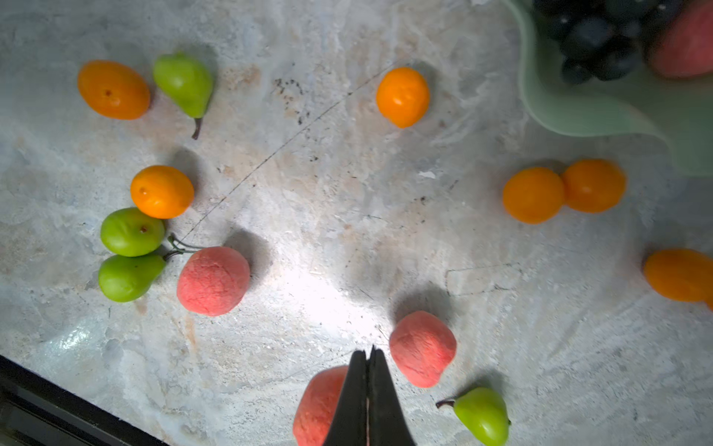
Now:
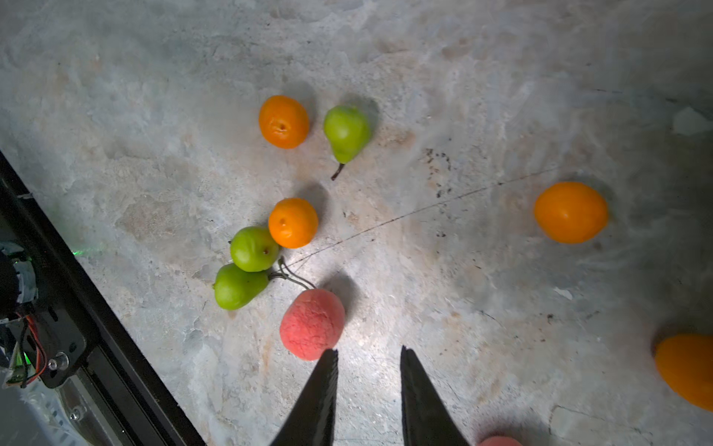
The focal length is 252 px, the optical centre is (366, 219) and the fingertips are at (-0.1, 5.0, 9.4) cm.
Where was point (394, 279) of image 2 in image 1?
[286, 215]
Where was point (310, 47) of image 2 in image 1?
[123, 4]
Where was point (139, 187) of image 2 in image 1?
out of view
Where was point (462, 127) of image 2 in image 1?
[301, 49]
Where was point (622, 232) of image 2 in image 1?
[457, 105]
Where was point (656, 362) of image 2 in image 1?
[505, 205]
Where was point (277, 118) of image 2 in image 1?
[99, 85]
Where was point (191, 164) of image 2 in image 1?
[36, 171]
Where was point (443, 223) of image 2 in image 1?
[312, 147]
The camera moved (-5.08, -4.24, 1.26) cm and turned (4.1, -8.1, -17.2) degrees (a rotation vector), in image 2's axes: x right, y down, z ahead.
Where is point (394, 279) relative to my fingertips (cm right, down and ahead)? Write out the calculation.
Same point in image 1: (286, 215)
Lens distortion: small
Without the rotation = (286, 215) rotated by (-4.1, 8.1, 17.2) degrees = (325, 215)
Disparity in x = 325 - 394 = -69 px
Pixels from centre = 325 - 366 = -41 px
Depth = (focal length * move right - pixels from centre * move ahead) / disparity = (252 * (-5.08) - (-41) * 1.26) / (-69) = (-1280.16 - (-51.66)) / (-69) = -1228.5 / (-69) = 17.8 cm
Right of the camera: about 2.0 cm
Down from the camera: about 4.0 cm
Offset = (right, down, depth) - fingertips = (2.0, 4.0, 17.8) - (-0.1, 5.0, 9.4) = (2.1, -1.0, 8.4) cm
Is that point where the fingertips would close? no
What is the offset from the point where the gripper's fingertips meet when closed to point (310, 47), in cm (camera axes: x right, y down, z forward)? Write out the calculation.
Same point in image 1: (123, 4)
Lens distortion: small, but non-square pixels can throw off triangulation
Estimated depth: about 18.3 cm
Right of the camera: about -4.1 cm
Down from the camera: about -11.8 cm
Offset = (right, down, depth) - fingertips = (-4.1, -11.8, 18.3) - (-0.1, 5.0, 9.4) = (-4.0, -16.8, 8.9) cm
Is that point where the fingertips would close? no
